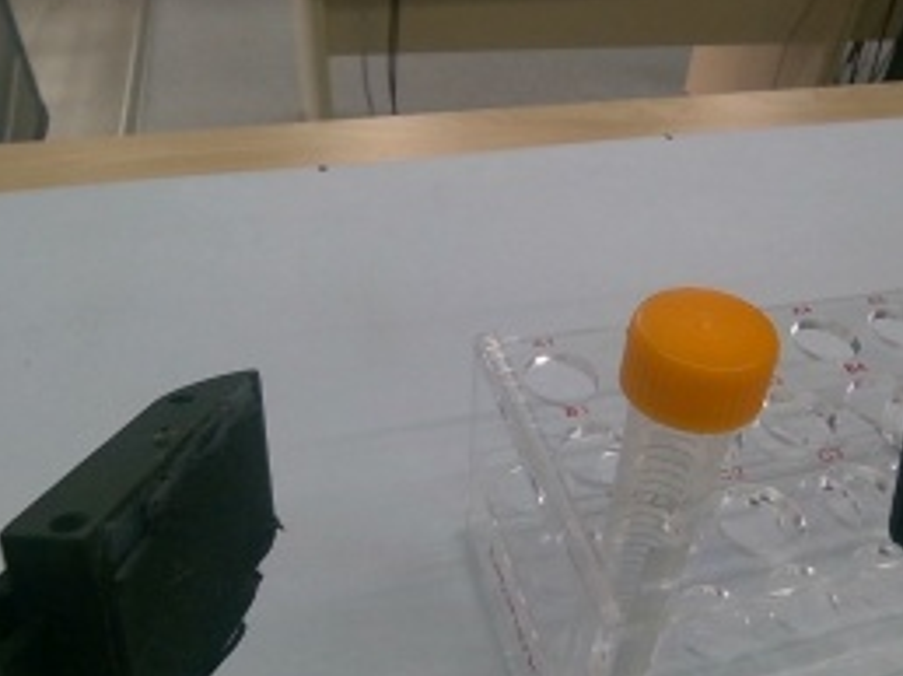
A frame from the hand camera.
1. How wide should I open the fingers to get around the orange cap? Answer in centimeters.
Approx. 2.0 centimeters.
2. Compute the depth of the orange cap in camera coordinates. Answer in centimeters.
Approx. 10.5 centimeters.
